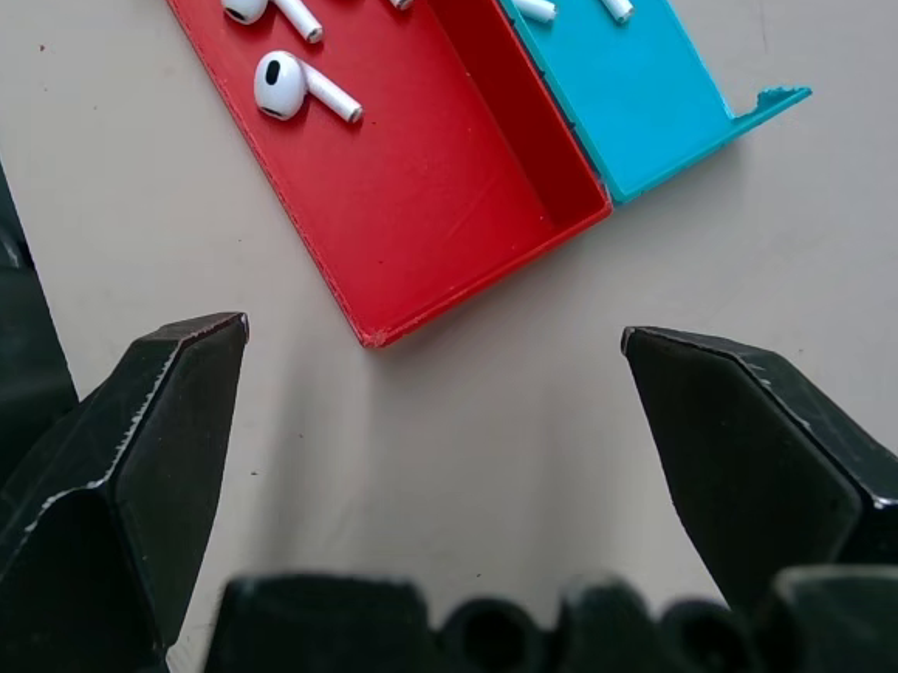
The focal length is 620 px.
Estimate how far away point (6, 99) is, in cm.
17.2
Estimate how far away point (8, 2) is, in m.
0.174
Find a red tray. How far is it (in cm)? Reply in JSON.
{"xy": [462, 177], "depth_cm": 18.6}
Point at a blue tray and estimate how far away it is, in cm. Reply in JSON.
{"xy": [647, 112], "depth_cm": 19.6}
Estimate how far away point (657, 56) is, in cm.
19.9
